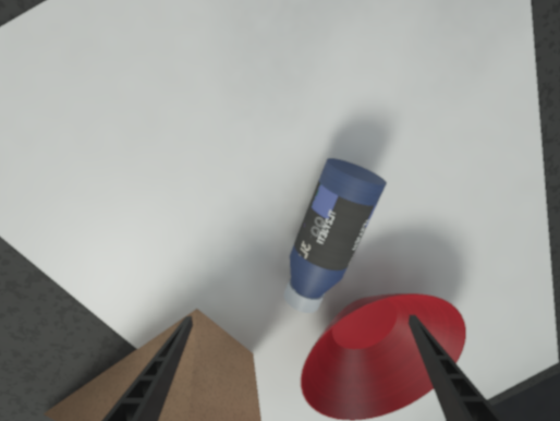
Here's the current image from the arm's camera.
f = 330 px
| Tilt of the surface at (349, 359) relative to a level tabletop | 45° |
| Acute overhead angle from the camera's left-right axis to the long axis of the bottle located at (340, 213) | 72° |
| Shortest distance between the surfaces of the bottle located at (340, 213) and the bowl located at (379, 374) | 15 mm |
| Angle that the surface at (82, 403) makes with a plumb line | 0° |
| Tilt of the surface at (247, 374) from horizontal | 90° |
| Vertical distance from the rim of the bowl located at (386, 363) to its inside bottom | 46 mm |
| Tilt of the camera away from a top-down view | 28° |
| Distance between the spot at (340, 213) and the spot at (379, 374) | 212 mm |
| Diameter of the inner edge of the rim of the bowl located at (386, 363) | 151 mm |
